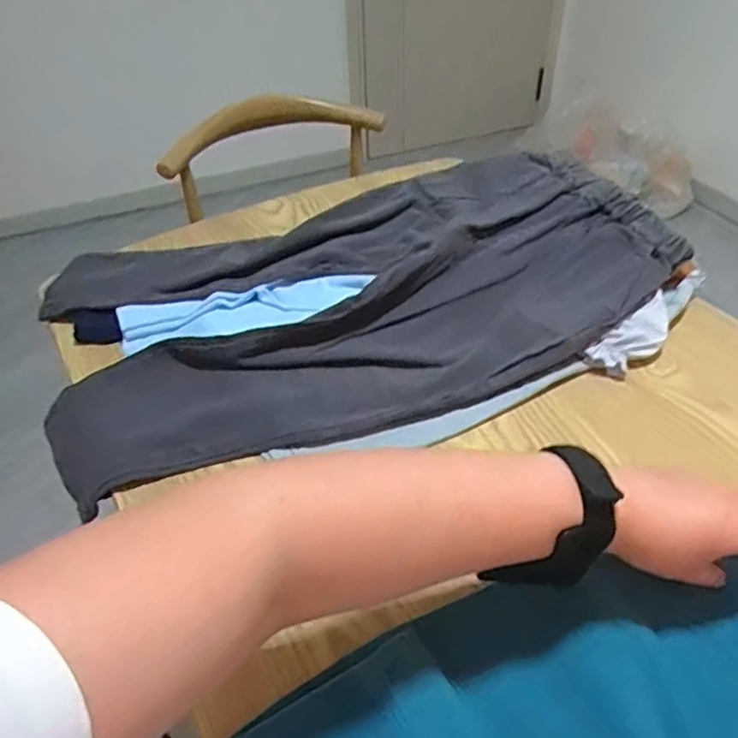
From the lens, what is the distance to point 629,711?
0.361 metres

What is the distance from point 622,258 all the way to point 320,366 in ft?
1.068

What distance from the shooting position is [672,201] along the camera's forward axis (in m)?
2.315

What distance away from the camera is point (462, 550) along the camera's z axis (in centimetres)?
30.8

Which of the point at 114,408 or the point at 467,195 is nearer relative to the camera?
the point at 114,408

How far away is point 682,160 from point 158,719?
247.1 cm

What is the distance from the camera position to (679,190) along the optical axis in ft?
7.543

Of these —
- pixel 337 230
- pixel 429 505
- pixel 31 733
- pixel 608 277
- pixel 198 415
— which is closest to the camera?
pixel 31 733

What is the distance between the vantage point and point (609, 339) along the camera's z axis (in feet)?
1.923

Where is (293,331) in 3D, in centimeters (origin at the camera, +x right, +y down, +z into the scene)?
(-6.9, -3.4, 57.8)

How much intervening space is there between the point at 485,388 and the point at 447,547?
0.272 meters

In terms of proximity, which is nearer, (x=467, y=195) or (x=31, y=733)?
(x=31, y=733)

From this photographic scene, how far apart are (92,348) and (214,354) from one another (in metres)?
0.157

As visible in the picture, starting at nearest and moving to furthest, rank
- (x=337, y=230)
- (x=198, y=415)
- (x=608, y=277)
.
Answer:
(x=198, y=415)
(x=608, y=277)
(x=337, y=230)

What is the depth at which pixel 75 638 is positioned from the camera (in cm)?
20.1

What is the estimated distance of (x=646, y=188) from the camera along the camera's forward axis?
2.252m

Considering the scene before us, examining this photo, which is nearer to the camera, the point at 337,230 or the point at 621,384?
the point at 621,384

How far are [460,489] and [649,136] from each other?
2.322 m

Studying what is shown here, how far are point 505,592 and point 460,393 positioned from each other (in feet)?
0.634

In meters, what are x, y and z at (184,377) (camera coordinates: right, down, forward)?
(-0.162, 0.008, 0.560)

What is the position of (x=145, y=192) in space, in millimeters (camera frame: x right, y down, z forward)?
(-764, -605, 2185)

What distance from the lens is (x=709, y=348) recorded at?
2.020 ft

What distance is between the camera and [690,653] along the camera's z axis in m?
0.381
